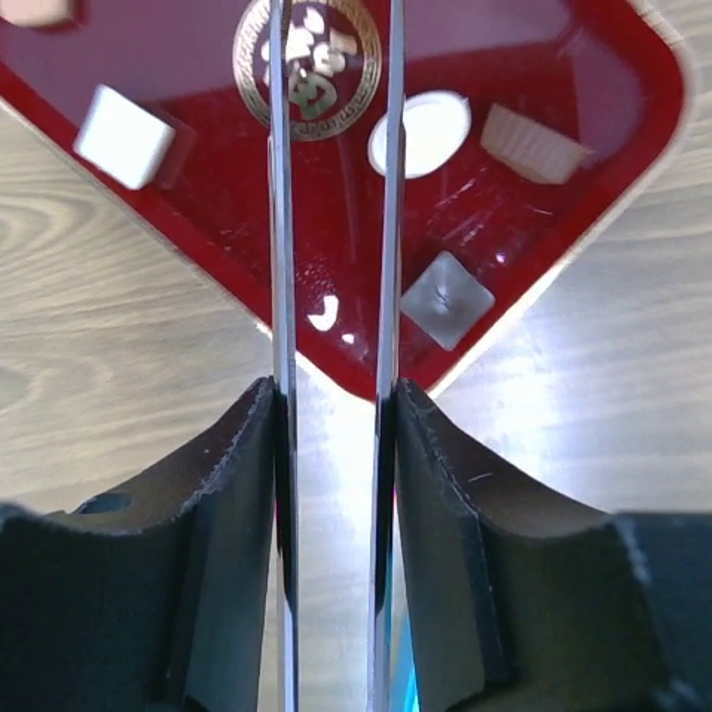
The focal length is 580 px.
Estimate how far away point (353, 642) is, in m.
0.283
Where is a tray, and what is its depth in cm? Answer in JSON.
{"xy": [179, 60], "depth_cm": 22.8}
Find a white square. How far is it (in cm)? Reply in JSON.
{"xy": [124, 136], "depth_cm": 22.3}
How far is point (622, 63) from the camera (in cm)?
21.2
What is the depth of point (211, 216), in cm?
24.3
